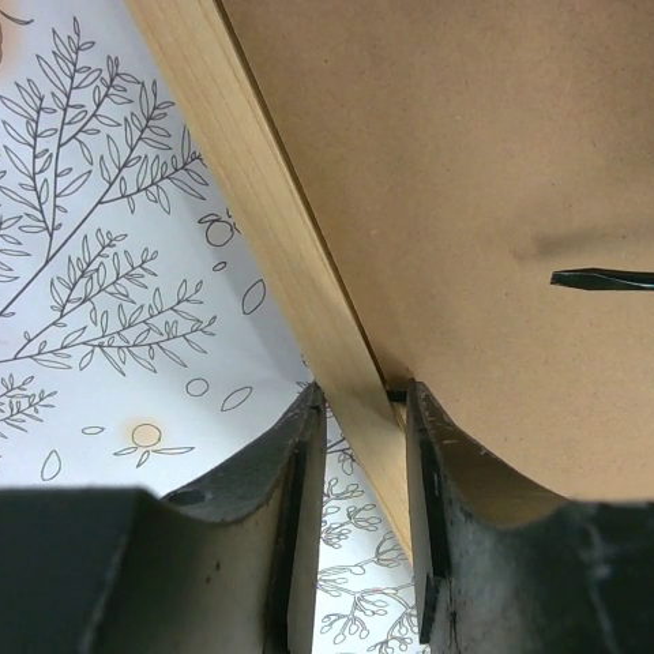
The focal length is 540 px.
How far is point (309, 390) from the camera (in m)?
0.137
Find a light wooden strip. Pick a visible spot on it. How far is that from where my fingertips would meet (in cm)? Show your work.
Where the fingertips would meet: at (366, 399), depth ≈ 14.9 cm
Light wooden strip: at (188, 33), depth ≈ 10.1 cm
Forward = object depth - fingertip depth = 10.1 - 14.9 = -4.8 cm
Right of the fingertips ≈ -3.3 cm
Down from the fingertips ≈ -7.6 cm
Total distance = √(forward² + right² + down²) = √((-4.8)² + (-3.3)² + (-7.6)²) = 9.6 cm
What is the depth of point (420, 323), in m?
0.145
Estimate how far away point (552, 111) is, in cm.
12.5
